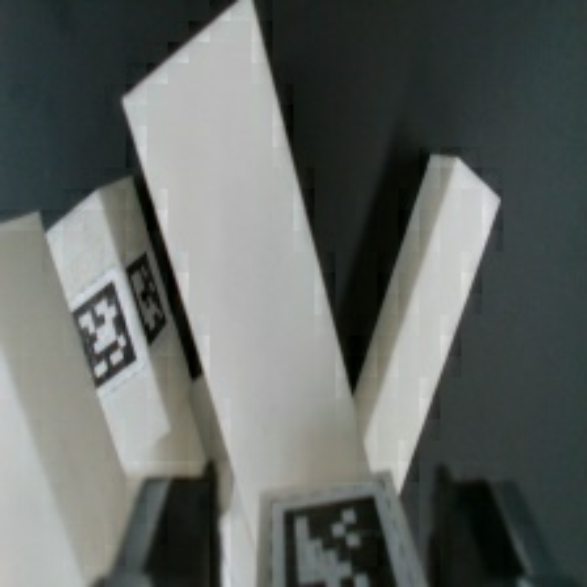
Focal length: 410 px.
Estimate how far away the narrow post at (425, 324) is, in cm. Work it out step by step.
True size ≈ 3.2 cm
Endpoints: (381, 310), (453, 334)
Apparent size = sqrt((453 - 381)^2 + (334 - 310)^2) = 76 px
Distance = focal length * true size / apparent size = 410 * 3.2 / 76 = 17.3 cm
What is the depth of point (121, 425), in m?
0.137
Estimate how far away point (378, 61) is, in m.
0.183
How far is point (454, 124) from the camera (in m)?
0.187
